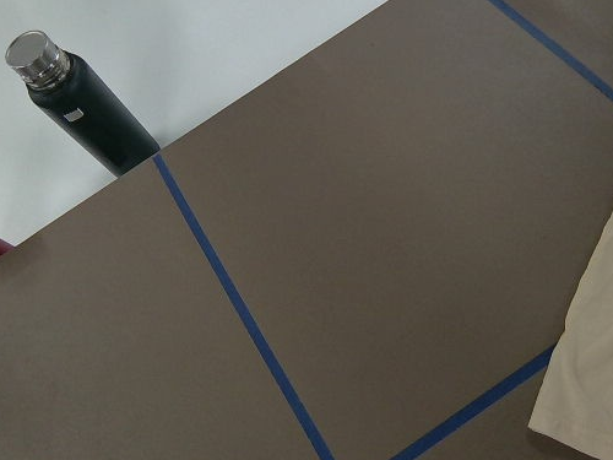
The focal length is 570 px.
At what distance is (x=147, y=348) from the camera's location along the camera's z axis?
0.54m

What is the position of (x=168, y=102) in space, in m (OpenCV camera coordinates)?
(-0.194, -0.180, 0.801)

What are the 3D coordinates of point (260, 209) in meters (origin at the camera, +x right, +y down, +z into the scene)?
(-0.046, -0.021, 0.574)

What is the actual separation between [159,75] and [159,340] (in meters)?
0.44

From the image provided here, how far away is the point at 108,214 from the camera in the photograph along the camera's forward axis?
616 mm

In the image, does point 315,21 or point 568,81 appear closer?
point 568,81

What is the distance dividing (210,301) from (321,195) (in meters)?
0.15

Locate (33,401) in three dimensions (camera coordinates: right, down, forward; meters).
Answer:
(-0.260, 0.164, 0.548)

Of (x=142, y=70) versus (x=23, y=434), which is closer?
(x=23, y=434)

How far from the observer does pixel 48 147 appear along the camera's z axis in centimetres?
82.0

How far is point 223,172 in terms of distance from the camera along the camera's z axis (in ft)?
1.98

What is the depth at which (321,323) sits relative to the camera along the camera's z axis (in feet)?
1.68

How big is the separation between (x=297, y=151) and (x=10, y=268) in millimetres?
335

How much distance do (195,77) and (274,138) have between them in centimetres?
26.5

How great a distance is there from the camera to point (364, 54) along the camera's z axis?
62.1 centimetres

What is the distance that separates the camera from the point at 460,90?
574 millimetres

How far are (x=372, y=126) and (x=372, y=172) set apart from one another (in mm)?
53

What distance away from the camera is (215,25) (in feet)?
2.76

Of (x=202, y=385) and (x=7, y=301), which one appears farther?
(x=7, y=301)

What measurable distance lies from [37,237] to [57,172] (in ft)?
0.66

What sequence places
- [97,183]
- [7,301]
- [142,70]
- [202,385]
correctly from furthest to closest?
[142,70], [97,183], [7,301], [202,385]

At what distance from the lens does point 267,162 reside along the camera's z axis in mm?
594

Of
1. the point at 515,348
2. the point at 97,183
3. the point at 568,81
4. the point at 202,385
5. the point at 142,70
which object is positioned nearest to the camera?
the point at 515,348
